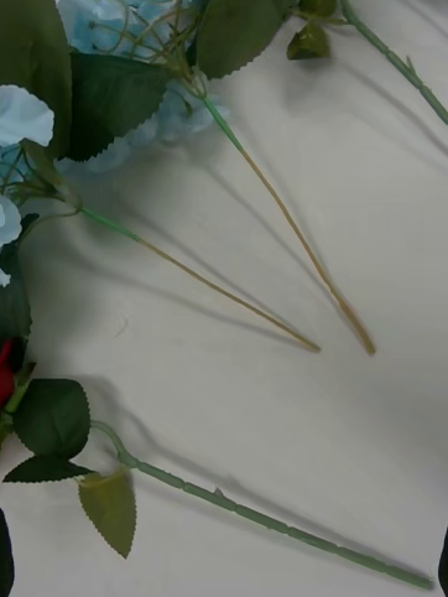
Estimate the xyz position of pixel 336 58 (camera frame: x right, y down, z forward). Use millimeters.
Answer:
(84, -179, 355)

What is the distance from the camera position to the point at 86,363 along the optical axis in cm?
33.1

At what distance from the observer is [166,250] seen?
1.115 ft

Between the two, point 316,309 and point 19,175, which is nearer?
point 19,175

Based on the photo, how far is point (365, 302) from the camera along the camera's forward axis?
1.062ft

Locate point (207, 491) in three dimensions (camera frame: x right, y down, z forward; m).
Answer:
(-0.011, 0.122, 0.312)

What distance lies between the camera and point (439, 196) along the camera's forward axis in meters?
0.332

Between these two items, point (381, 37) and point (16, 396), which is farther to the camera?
point (381, 37)

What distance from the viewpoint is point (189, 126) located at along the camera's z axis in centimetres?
35.1

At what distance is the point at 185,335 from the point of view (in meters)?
0.329

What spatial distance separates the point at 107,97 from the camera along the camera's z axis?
0.915 ft

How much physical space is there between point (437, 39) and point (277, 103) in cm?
13.0

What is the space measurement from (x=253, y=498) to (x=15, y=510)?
15.5 centimetres

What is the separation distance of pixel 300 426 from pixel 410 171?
19.2cm

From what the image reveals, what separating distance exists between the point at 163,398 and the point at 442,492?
0.606 feet

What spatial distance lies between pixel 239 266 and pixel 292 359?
0.237 feet

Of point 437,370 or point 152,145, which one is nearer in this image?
point 437,370

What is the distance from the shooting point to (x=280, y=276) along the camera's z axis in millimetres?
331

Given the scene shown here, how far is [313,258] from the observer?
1.086 feet

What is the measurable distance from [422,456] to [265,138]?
0.786ft

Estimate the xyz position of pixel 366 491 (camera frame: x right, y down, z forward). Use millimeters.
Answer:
(89, 120, 305)
